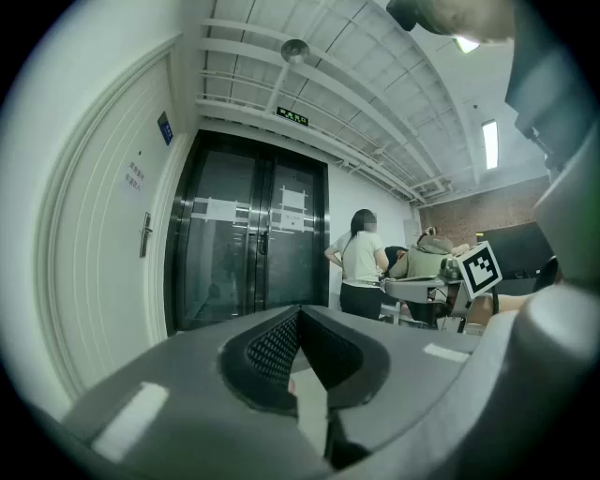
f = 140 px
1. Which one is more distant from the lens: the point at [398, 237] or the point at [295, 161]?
the point at [398, 237]
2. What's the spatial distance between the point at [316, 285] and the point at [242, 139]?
208 cm
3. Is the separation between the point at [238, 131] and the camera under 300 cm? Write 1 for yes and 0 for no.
1
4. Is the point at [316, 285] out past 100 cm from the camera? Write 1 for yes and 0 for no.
1
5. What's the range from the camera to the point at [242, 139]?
145 cm
